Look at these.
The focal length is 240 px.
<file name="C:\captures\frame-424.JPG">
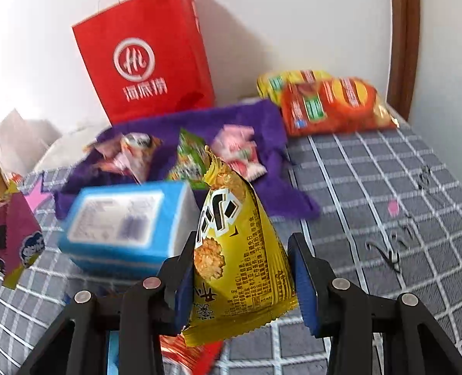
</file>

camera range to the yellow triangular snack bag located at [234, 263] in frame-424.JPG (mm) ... 84
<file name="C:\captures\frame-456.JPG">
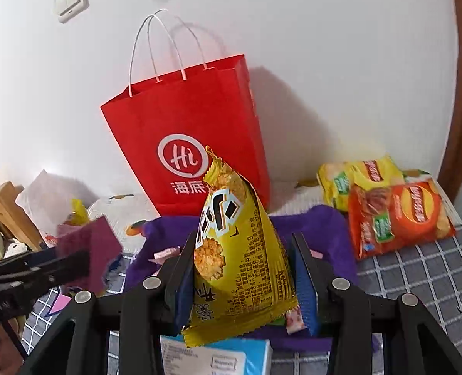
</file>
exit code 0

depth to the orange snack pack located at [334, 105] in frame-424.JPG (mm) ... 334
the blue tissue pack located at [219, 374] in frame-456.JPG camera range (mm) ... 194
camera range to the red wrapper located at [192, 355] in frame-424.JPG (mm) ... 151
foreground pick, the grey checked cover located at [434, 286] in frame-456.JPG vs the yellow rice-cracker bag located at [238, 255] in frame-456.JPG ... yellow rice-cracker bag
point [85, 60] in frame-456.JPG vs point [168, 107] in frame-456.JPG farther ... point [85, 60] in frame-456.JPG
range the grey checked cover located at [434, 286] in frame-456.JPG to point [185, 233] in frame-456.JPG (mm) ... 432
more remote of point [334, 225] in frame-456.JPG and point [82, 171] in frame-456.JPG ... point [82, 171] in frame-456.JPG
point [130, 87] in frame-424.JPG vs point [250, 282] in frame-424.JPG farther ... point [130, 87] in frame-424.JPG
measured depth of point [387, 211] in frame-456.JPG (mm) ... 301
